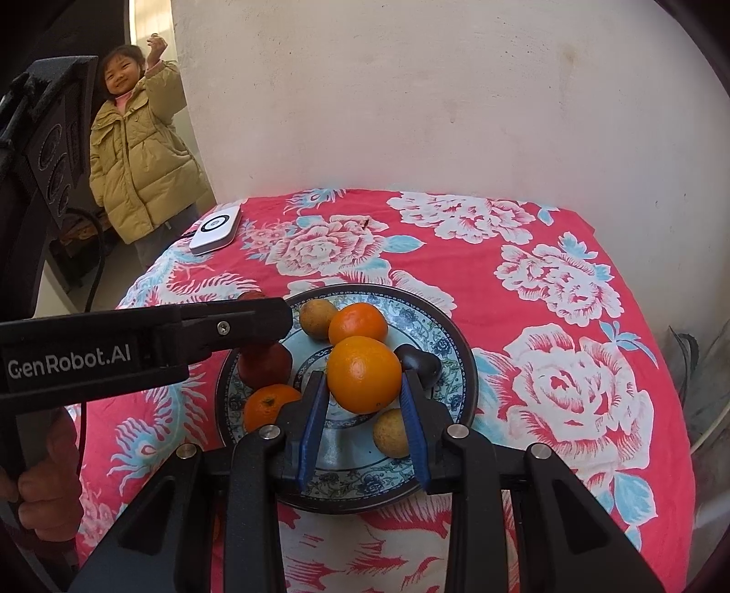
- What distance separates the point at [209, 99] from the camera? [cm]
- 27.2 cm
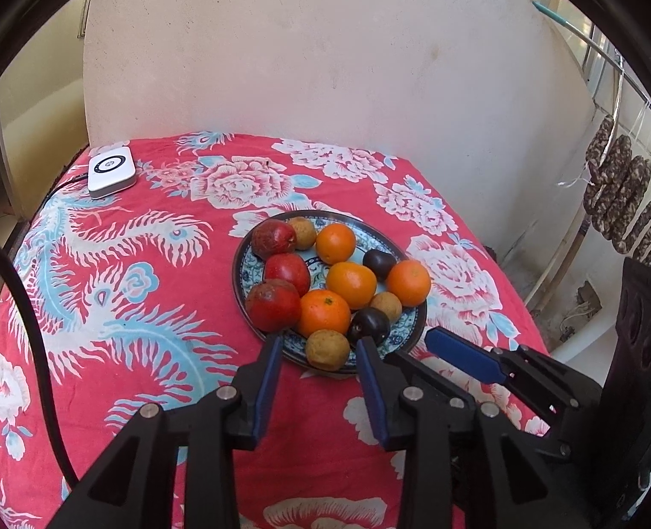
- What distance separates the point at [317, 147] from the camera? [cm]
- 37.5 cm
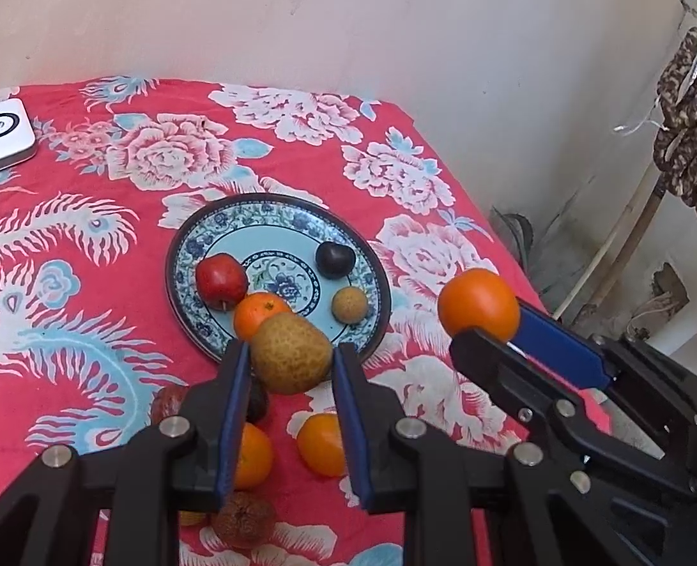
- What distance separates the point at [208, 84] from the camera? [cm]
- 37.1 cm
